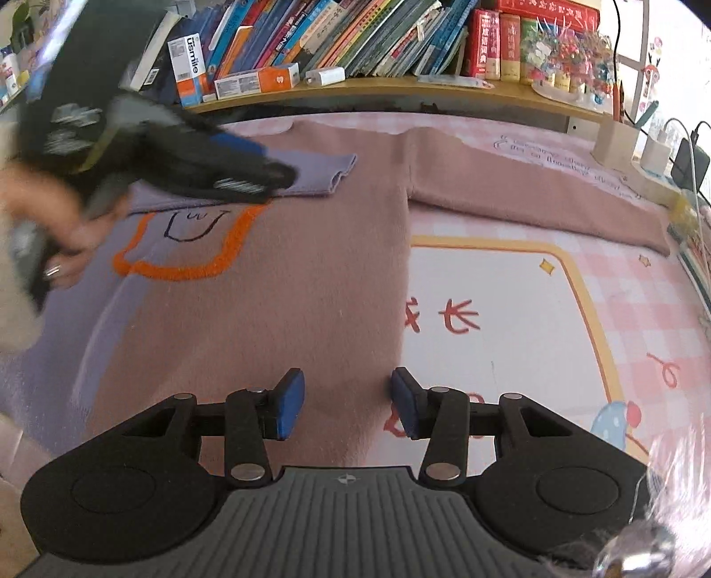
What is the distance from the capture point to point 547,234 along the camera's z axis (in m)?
0.239

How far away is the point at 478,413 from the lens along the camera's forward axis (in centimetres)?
8.6

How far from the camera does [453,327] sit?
0.189 meters

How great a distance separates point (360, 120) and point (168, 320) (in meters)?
0.380

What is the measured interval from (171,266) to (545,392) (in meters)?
0.274

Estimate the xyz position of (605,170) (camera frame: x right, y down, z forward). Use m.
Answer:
(0.350, -0.170, 0.321)

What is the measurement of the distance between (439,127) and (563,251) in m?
0.265

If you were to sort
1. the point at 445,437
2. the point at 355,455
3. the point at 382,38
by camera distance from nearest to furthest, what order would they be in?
the point at 445,437 < the point at 355,455 < the point at 382,38

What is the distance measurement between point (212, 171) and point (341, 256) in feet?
0.382

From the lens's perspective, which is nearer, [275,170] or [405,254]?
[275,170]

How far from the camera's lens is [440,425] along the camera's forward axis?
0.074 meters

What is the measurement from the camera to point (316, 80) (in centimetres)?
45.5

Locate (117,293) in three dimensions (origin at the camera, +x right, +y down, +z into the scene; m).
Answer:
(-0.183, -0.003, 0.223)

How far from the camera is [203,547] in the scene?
36mm

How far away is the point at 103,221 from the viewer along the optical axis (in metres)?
0.127

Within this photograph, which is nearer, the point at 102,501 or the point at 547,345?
the point at 102,501

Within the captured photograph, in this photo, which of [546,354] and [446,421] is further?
[546,354]

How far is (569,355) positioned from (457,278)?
0.091 metres

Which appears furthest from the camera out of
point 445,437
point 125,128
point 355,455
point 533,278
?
point 533,278

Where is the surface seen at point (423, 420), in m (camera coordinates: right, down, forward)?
(0.023, 0.037, 0.092)

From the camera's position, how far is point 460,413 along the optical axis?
0.079m

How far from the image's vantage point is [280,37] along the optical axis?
44.0cm

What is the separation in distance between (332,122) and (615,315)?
1.391ft
